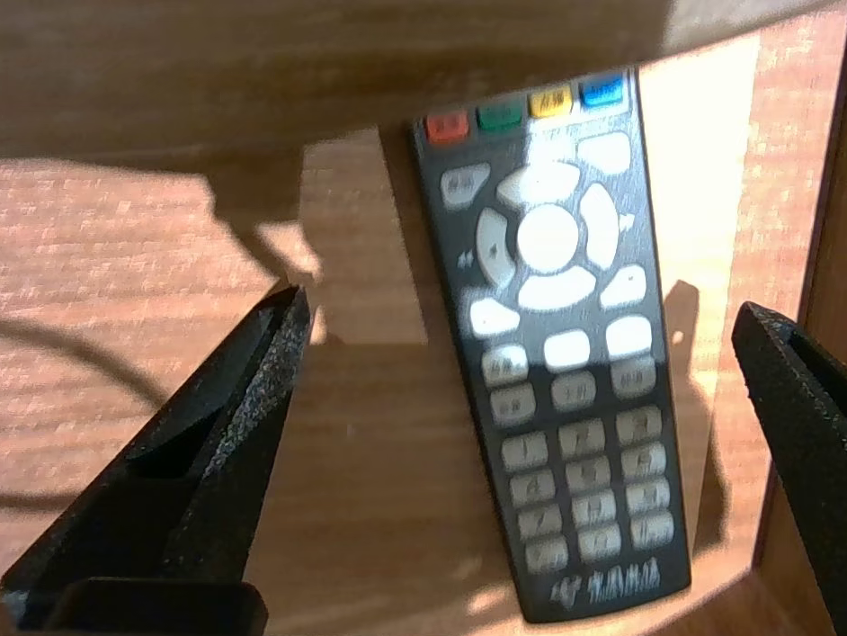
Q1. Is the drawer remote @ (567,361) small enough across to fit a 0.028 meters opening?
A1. Nope

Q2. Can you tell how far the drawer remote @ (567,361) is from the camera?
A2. 5.8 inches

